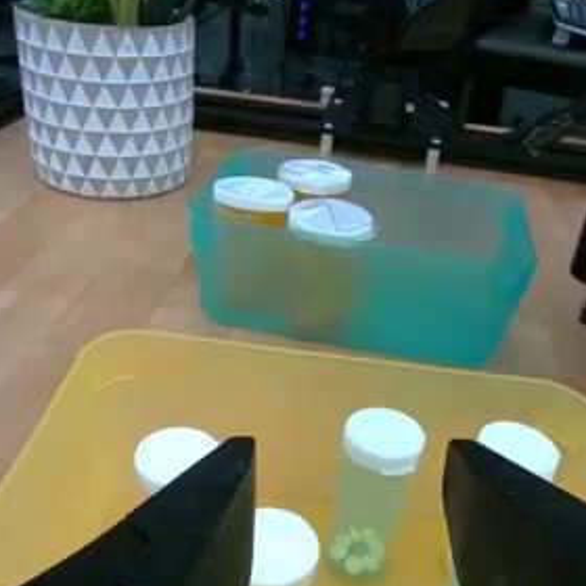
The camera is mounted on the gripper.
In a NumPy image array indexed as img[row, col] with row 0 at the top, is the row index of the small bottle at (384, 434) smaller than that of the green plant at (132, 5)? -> no
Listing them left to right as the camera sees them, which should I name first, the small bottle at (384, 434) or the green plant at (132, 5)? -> the green plant
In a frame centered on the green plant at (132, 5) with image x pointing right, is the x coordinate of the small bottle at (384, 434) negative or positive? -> positive
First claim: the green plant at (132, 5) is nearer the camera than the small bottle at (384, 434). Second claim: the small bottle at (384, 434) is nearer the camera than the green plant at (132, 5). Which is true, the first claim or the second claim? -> the second claim
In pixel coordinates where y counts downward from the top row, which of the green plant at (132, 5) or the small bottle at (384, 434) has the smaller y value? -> the green plant
